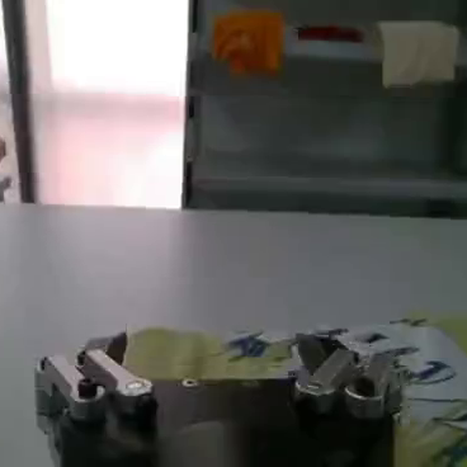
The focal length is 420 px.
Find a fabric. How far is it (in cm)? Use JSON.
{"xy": [421, 42], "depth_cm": 106.6}
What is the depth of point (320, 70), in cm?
142.1
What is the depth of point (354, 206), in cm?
154.5
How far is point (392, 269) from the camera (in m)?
0.471
